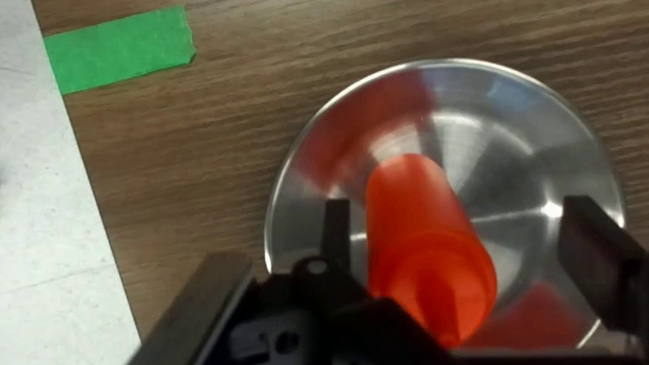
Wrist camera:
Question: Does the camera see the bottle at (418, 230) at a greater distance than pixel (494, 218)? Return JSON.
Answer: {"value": false}

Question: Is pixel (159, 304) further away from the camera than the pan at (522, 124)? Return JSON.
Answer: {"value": true}

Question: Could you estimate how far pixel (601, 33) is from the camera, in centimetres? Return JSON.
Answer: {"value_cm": 21.6}

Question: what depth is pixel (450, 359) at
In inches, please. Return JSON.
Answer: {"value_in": 3.4}

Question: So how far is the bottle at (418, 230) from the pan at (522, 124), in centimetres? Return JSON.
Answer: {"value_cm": 8.7}

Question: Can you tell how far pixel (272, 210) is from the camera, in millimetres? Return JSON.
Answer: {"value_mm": 222}

